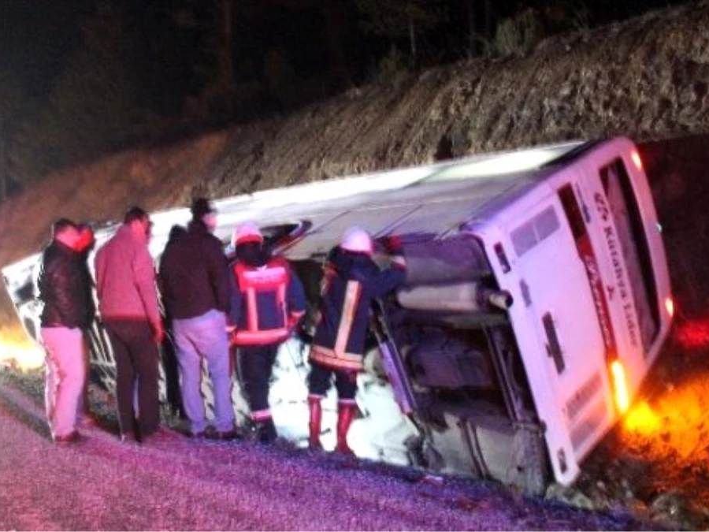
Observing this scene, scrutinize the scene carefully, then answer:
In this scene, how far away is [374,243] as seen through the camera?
593cm

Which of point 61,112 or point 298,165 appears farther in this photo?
point 61,112

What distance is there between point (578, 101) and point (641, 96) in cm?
86

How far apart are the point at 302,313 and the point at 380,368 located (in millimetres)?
891

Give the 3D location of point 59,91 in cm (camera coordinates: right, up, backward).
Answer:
(-1130, 670, -3428)

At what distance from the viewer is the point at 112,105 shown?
31742 millimetres

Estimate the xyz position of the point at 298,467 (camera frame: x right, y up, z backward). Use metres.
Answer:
(-0.36, -1.29, -5.74)

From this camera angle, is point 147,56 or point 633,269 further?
point 147,56

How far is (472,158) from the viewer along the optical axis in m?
8.04

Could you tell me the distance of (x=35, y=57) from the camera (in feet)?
157

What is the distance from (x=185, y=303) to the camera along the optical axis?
21.9ft

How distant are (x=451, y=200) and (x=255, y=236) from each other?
5.18ft

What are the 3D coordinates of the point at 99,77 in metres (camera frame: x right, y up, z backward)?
(-9.09, 6.71, -31.91)

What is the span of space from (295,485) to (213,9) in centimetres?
2231

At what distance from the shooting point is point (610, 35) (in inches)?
425

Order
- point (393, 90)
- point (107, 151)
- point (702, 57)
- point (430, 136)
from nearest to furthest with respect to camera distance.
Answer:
1. point (702, 57)
2. point (430, 136)
3. point (393, 90)
4. point (107, 151)

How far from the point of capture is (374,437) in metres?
6.30

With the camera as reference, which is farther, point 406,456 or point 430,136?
point 430,136

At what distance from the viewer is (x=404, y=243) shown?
568 cm

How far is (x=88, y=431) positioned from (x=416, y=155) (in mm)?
6583

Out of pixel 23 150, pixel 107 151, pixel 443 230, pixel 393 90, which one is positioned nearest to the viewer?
pixel 443 230

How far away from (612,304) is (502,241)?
123 centimetres

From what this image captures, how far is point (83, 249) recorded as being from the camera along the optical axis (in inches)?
280
